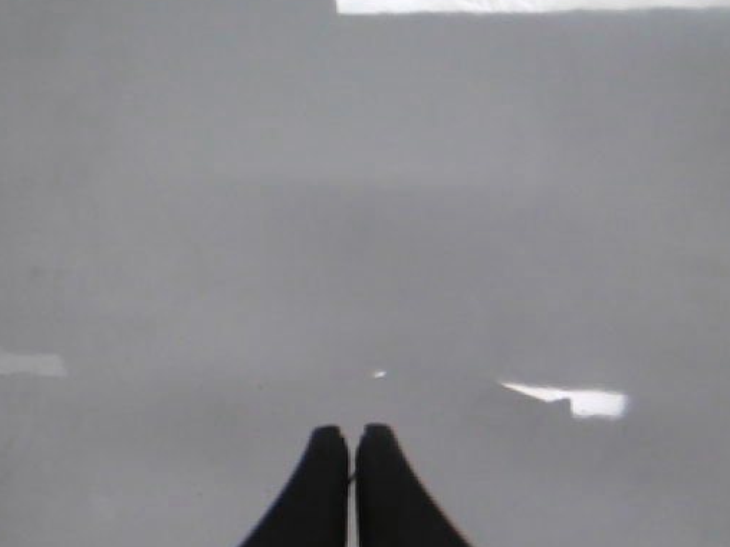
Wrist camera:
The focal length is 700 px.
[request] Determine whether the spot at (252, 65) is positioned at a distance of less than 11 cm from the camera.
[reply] nope
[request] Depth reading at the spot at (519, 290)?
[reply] 23.7 cm
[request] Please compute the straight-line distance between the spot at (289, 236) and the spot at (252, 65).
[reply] 6.2 cm
